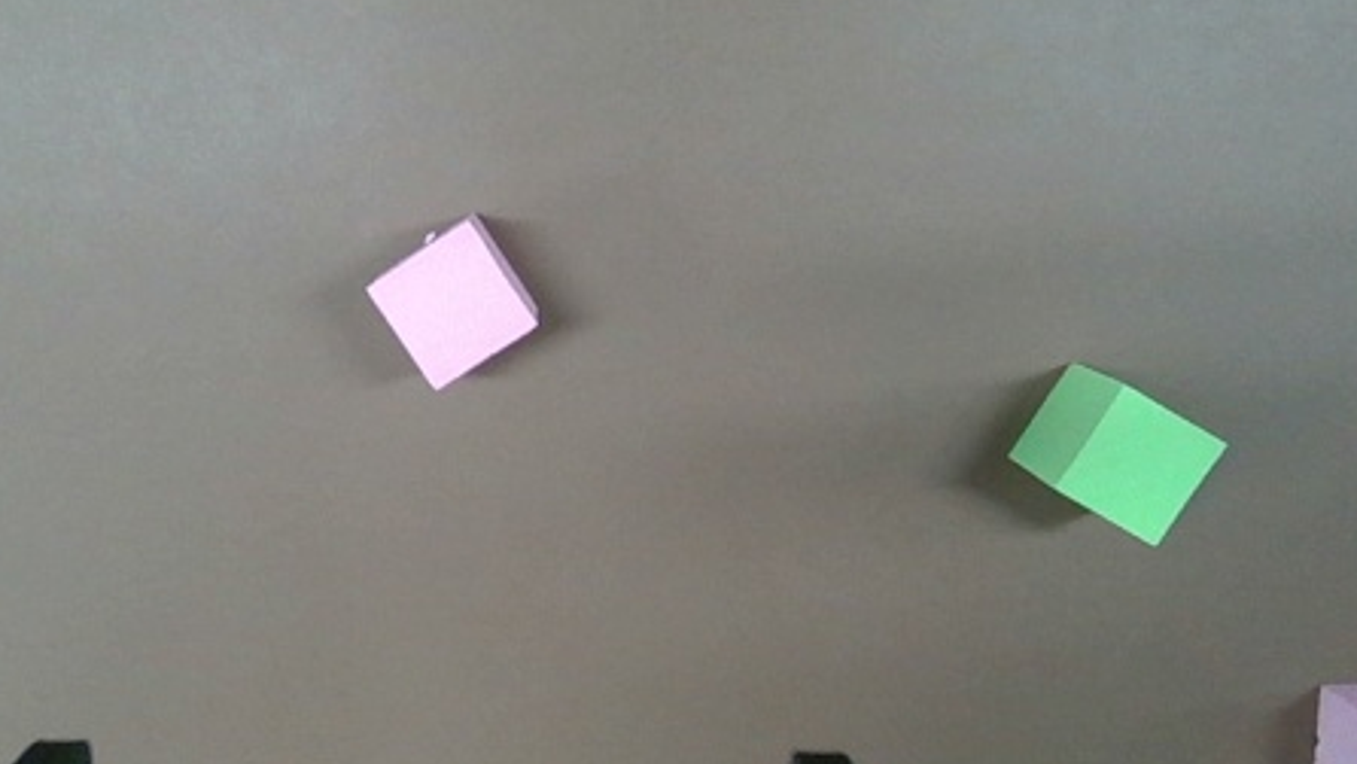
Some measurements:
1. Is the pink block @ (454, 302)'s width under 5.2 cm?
no
